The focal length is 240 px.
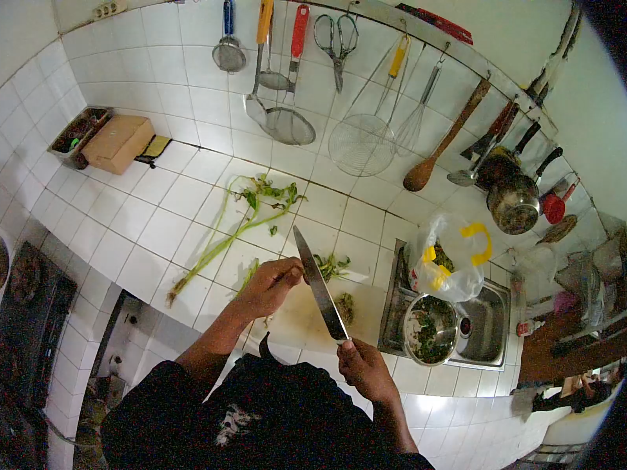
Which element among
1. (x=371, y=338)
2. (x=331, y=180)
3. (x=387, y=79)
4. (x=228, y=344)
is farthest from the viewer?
(x=331, y=180)

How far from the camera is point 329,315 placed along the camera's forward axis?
34.7 centimetres

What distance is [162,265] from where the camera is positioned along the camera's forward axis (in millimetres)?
627

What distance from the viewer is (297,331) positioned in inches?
25.69

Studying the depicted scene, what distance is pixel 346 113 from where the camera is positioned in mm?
574

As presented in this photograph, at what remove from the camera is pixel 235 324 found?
1.205ft

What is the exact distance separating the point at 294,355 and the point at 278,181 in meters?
0.578

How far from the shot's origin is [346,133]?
637mm

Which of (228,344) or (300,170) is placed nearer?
(228,344)

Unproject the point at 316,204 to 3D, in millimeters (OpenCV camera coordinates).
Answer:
(11, -106, 836)

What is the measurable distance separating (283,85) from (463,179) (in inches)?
21.98

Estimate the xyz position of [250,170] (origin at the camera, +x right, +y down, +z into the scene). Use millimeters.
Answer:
(-224, -231, 828)

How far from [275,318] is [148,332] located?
3.633 feet

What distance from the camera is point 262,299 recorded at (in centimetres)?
35.5

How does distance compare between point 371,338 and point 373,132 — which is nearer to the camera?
point 373,132

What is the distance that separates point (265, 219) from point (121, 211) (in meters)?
0.546

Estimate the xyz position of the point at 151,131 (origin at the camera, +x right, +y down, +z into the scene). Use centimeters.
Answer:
(-65.9, -43.6, 77.1)

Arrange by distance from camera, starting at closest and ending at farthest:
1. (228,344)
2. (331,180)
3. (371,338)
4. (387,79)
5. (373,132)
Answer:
(228,344), (387,79), (373,132), (371,338), (331,180)

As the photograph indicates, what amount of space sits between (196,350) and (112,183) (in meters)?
0.801

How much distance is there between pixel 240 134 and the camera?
0.756 metres

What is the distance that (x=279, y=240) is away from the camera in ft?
2.500

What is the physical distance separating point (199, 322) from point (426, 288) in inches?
24.89

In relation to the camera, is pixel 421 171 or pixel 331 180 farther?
pixel 331 180
